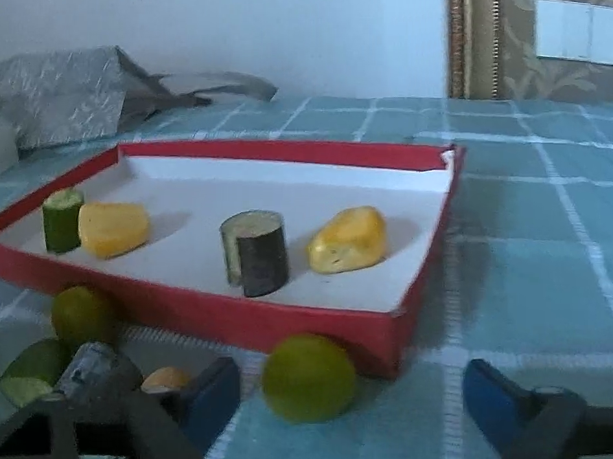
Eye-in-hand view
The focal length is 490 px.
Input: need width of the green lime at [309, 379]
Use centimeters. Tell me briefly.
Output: In reality, the green lime at [309, 379] is 3.6 centimeters wide.
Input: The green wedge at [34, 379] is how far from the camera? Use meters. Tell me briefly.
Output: The distance between the lens and the green wedge at [34, 379] is 0.168 meters.
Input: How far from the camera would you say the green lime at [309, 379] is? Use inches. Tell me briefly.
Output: The camera is separated from the green lime at [309, 379] by 6.6 inches.
